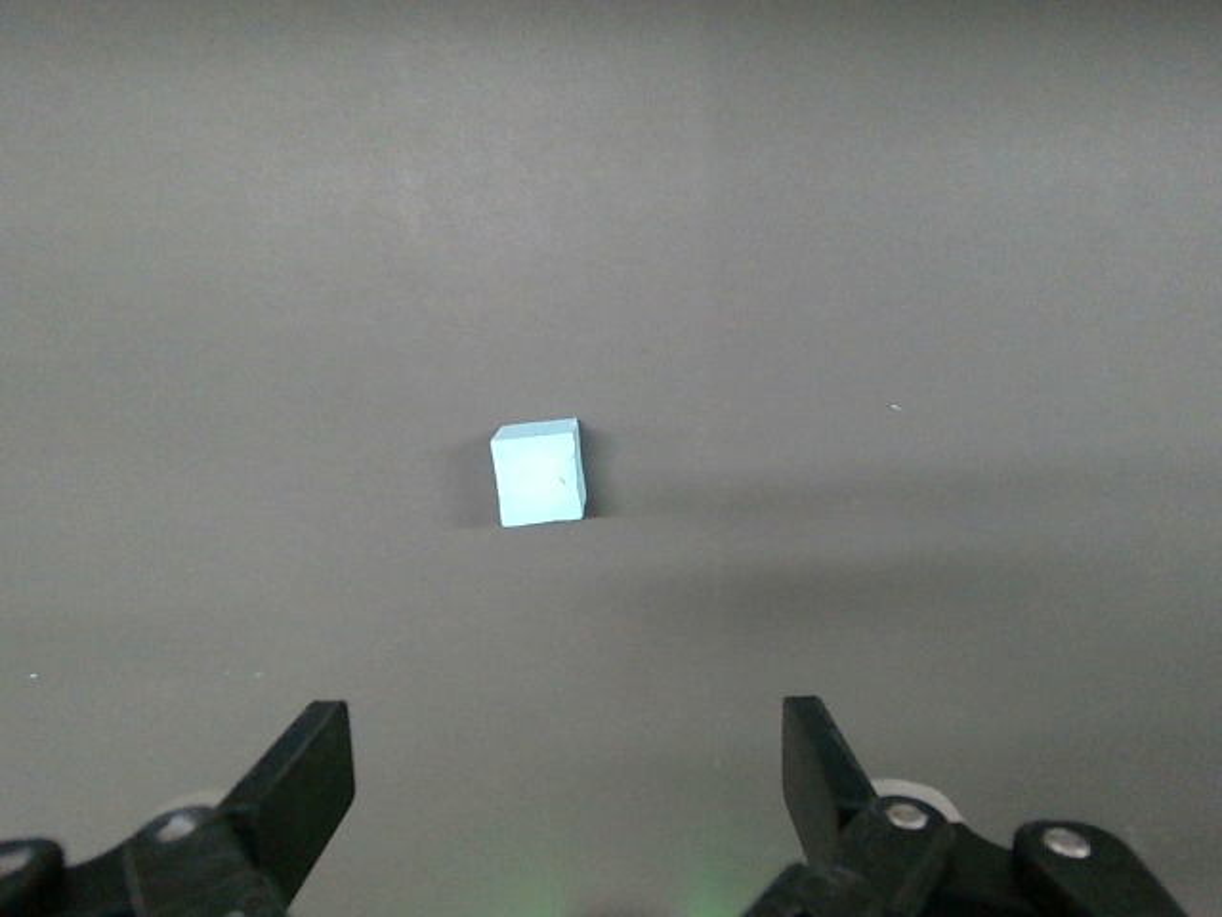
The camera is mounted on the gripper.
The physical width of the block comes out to 6 centimetres.
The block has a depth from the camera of 51 centimetres.
